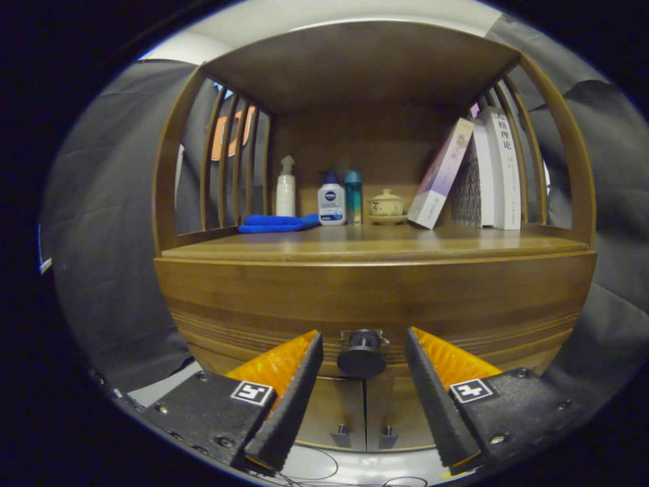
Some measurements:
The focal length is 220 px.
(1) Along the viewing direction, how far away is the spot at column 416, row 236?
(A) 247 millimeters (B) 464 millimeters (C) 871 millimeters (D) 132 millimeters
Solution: A
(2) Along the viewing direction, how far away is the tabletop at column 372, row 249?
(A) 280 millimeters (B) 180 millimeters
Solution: B
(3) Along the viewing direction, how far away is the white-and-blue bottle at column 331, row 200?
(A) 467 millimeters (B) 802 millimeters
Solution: A
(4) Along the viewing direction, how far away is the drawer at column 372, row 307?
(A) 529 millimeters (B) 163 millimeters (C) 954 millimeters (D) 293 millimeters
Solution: B
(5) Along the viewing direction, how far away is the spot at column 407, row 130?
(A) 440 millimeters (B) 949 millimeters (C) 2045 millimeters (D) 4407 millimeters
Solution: A
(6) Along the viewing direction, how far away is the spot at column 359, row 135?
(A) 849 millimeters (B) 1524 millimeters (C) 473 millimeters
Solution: C
